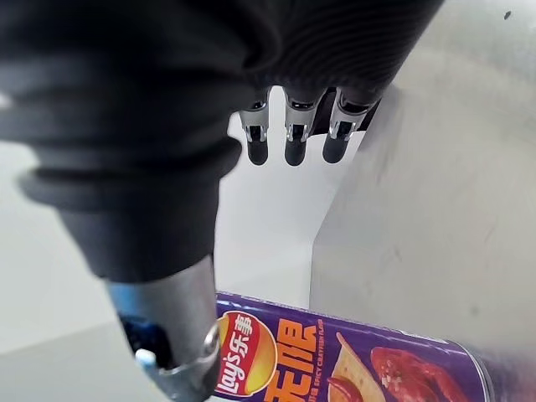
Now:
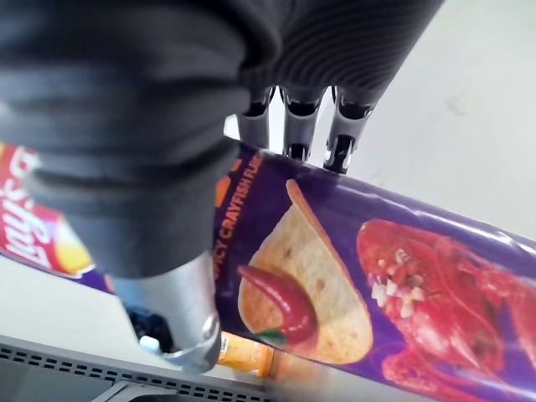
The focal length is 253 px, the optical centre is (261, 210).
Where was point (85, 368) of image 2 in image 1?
out of view
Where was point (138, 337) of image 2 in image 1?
on the gripper
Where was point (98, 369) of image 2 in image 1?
out of view
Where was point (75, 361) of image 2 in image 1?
out of view
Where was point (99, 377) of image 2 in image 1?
out of view
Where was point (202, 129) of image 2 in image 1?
on the gripper
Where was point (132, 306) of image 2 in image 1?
on the gripper
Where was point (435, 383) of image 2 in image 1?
out of view
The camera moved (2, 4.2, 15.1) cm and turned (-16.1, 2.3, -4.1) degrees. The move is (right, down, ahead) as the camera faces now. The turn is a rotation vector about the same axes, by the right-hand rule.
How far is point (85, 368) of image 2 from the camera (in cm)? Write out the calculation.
Match in image 1: out of view, so can't triangulate
Depth by eye ≈ 47.7 cm
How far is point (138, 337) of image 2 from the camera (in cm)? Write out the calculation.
Match in image 1: it moves with the camera, so can't triangulate
Depth by eye ≈ 7.0 cm
